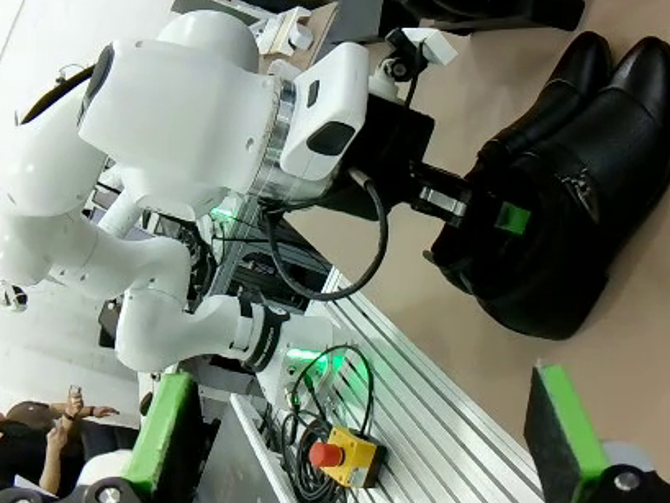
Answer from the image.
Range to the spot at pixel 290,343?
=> About 109.9cm from the camera.
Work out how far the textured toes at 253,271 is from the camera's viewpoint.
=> I can't spot any textured toes.
